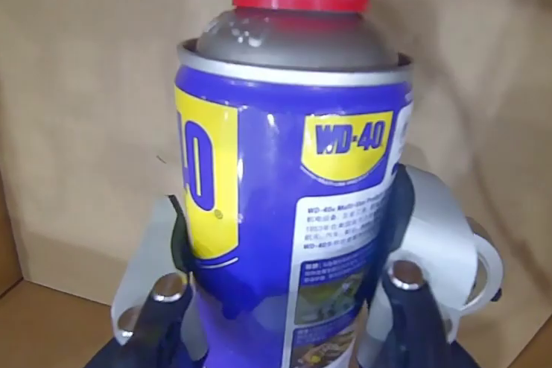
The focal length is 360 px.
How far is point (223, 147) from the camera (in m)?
0.074
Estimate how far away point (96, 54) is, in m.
0.141
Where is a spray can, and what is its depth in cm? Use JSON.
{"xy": [295, 103], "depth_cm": 6.7}
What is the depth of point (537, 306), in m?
0.159
